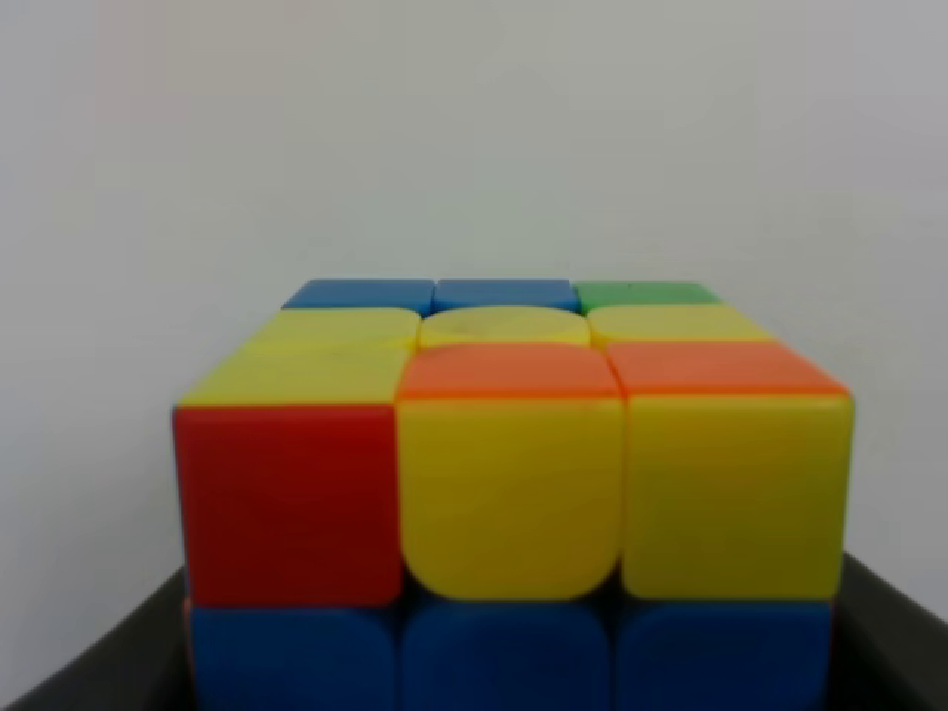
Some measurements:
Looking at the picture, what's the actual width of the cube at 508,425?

Approx. 1.8 centimetres

